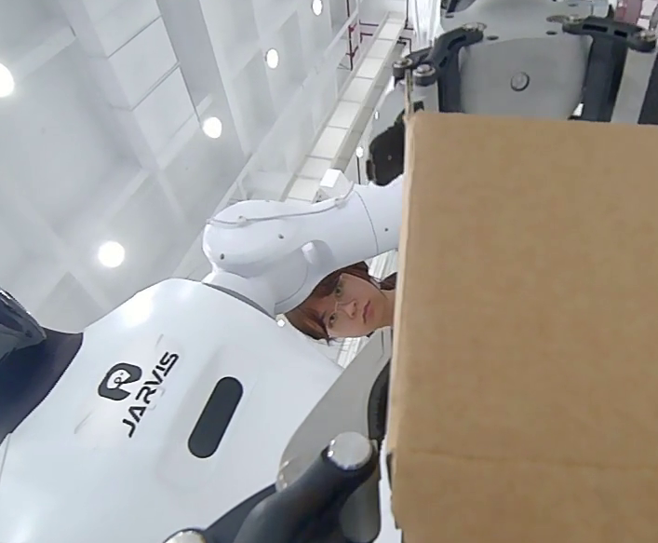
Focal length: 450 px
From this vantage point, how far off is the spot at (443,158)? 8.9 cm
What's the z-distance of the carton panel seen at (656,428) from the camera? 5.2 cm
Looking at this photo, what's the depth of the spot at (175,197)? 537.9 cm
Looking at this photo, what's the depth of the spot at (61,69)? 448.8 cm
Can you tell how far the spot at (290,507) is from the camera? 7.2 cm
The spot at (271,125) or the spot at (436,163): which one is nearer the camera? The spot at (436,163)
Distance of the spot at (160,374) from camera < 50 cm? Yes
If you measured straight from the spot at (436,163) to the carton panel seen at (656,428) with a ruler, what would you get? 6.1 cm
